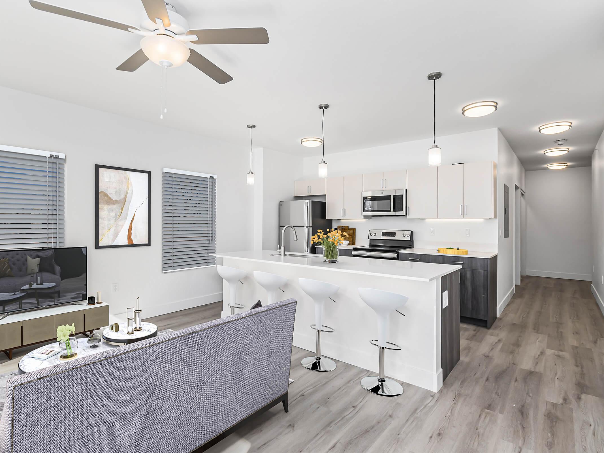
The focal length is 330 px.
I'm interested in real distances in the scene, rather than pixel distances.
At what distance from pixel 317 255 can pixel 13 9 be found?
11.2ft

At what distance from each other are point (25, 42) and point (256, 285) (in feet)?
9.85

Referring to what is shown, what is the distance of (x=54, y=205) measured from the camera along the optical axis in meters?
3.73

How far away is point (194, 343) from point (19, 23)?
2.48m

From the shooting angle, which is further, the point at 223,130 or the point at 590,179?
the point at 590,179

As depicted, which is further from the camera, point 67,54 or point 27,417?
point 67,54

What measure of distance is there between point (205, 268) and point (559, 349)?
4.70 meters

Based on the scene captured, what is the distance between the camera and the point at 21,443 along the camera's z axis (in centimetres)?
116

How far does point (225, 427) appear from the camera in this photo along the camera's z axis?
74.7 inches

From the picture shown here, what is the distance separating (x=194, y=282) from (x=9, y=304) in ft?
7.24

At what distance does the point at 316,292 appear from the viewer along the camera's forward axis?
2902mm

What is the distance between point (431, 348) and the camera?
2643 millimetres

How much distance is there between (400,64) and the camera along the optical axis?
9.06 feet

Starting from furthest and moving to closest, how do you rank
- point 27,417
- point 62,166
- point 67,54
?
point 62,166, point 67,54, point 27,417

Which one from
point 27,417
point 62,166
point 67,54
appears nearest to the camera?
point 27,417

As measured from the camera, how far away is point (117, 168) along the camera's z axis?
4238 millimetres

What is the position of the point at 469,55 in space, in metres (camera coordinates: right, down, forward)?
(1.33, -1.36, 2.59)

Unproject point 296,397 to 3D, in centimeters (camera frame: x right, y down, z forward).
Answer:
(-4, 131, 253)

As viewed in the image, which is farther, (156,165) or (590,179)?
(590,179)

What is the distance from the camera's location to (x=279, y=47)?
8.26 feet

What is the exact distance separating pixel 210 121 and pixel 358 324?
3213 millimetres

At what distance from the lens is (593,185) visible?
6.04 metres

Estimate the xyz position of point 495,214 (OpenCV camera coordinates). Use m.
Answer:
(2.65, -0.16, 4.47)
